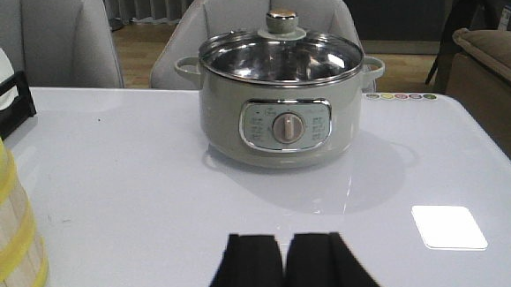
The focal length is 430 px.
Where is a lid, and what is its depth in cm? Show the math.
Position in the image: (271, 57)
Endpoints: (199, 55), (363, 55)
Span in pixels = 363 - 199 = 164 px
Physical span ~ 23.2 cm
Distance = focal length * physical span / span in pixels = 430 * 23.2 / 164 = 60.8 cm
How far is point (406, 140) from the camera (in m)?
0.708
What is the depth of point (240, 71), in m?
0.569
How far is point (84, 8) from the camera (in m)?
0.907
